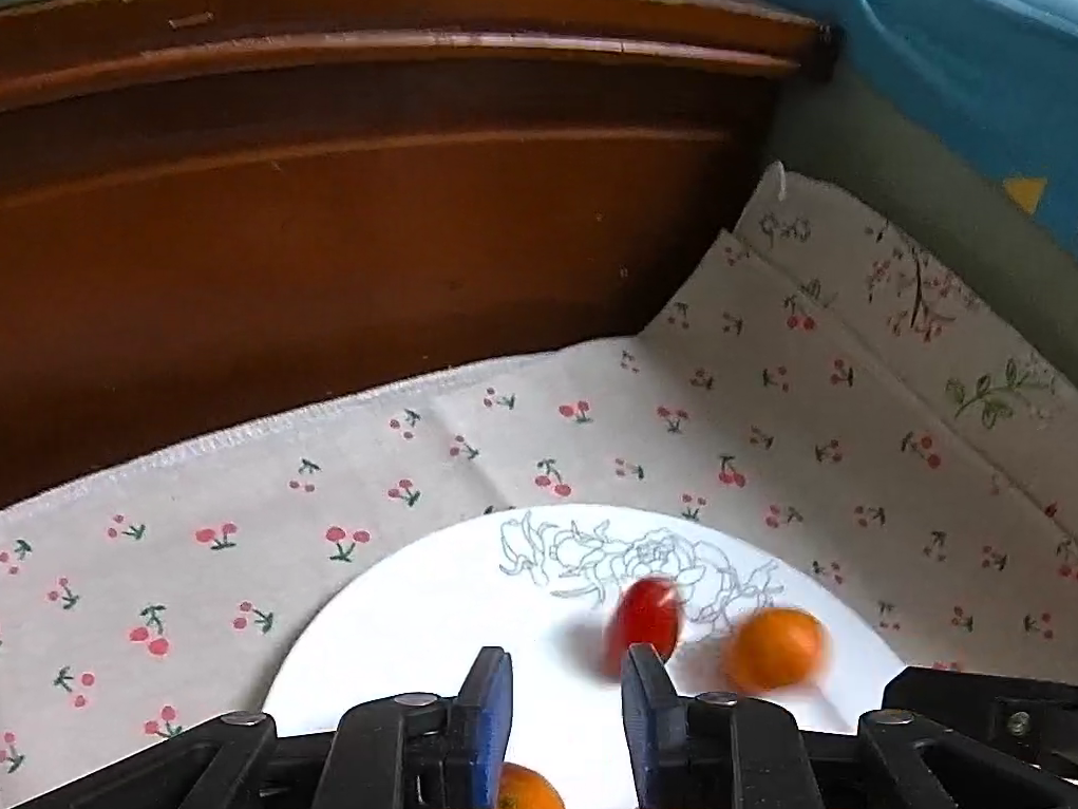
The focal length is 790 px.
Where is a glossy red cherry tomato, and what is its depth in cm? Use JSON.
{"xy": [653, 610], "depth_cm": 22.6}
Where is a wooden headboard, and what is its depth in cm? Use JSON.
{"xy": [25, 248], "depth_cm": 20.1}
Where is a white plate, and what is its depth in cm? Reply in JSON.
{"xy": [535, 582], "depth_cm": 24.6}
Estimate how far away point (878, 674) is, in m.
0.239
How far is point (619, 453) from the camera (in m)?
0.313
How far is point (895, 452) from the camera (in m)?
0.308
